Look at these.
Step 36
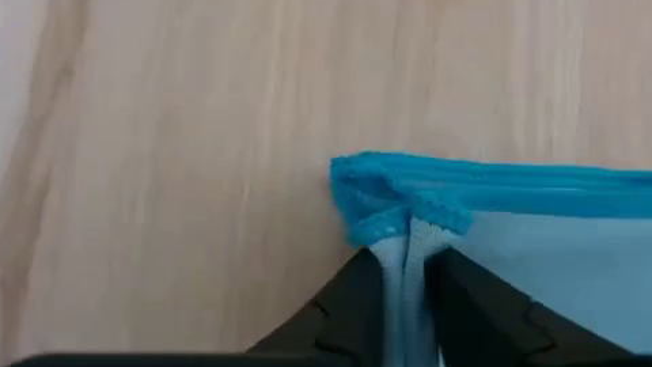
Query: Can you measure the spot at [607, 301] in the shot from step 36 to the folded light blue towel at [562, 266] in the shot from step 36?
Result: 0.016 m
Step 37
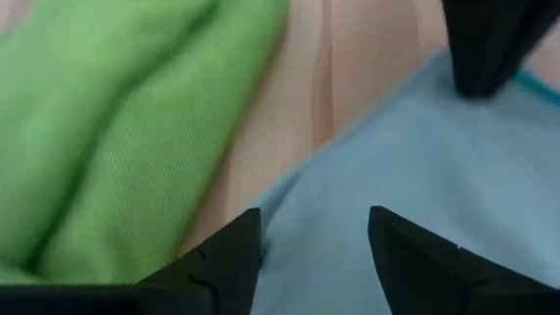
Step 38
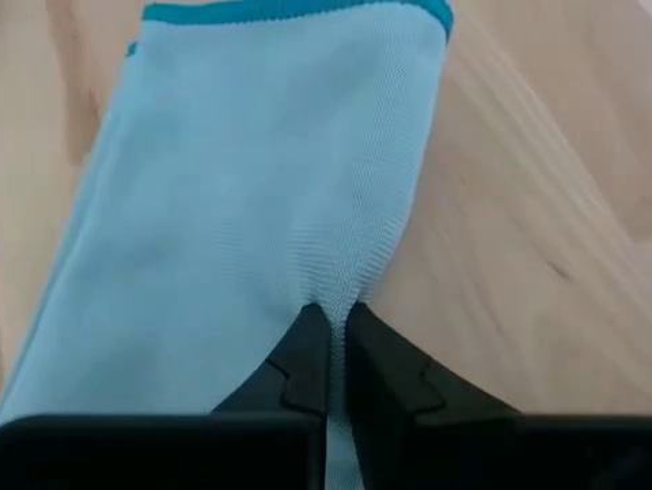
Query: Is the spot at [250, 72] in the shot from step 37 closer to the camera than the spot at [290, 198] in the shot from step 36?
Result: Nope
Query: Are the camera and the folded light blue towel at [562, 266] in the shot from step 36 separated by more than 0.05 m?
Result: Yep
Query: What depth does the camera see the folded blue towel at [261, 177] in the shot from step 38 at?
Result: 0.122 m
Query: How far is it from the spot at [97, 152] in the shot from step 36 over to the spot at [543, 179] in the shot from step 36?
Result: 0.116 m
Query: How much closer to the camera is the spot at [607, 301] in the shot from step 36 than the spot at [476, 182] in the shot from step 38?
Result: 0.032 m
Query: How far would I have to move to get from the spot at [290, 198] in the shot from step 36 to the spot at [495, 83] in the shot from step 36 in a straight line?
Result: 0.069 m
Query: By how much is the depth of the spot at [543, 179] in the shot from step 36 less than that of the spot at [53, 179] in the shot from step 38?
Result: 0.034 m
